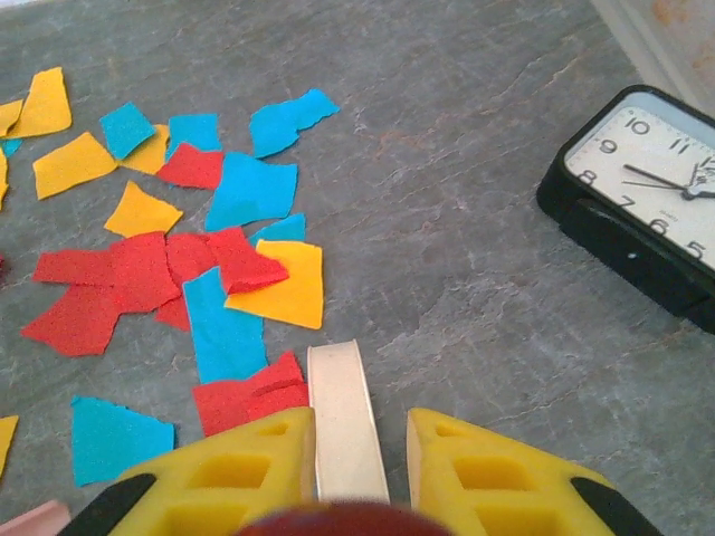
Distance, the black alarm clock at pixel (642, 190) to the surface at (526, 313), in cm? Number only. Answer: 10.2
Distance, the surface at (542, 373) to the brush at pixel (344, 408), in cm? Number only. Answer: 14.5
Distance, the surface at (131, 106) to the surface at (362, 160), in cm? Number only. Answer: 20.7
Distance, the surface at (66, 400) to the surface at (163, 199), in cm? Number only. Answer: 14.9
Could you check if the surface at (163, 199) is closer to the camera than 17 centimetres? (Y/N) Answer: N
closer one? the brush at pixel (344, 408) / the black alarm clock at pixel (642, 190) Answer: brush
